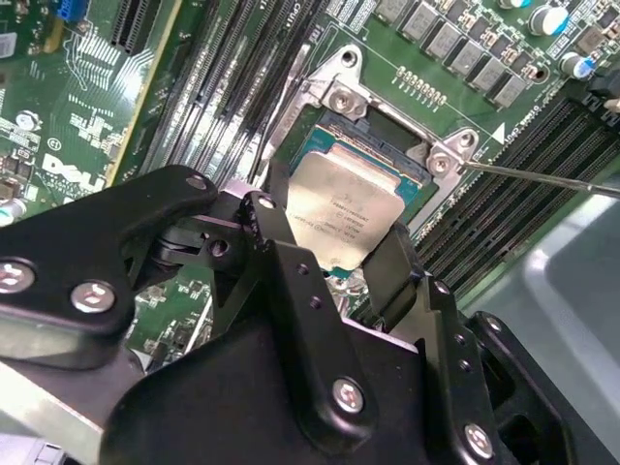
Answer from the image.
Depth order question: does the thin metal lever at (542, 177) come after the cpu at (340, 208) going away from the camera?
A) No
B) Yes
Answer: A
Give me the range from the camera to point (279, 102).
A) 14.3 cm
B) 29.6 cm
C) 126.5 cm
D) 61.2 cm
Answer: A
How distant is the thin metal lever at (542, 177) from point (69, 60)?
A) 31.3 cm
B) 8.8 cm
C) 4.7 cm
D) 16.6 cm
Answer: D
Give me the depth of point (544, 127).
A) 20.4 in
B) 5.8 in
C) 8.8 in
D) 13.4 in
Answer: B
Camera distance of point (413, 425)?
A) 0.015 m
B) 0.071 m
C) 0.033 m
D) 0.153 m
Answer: B
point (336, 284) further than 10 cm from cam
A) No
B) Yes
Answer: B
